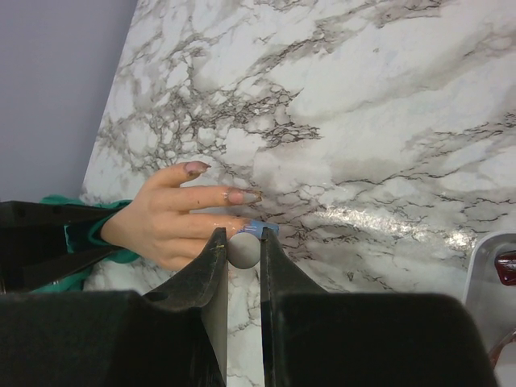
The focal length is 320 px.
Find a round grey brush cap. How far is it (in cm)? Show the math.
Location: (243, 245)
Edge pixels: (243, 232), (243, 268)
Span in the image = 268 - 232 = 36 px
True span ≈ 1.6 cm
Distance from the camera = focal length × true span / span in the image = 320 × 1.6 / 36 = 14.2 cm
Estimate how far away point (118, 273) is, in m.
0.47
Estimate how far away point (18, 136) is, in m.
0.59
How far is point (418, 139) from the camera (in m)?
0.22
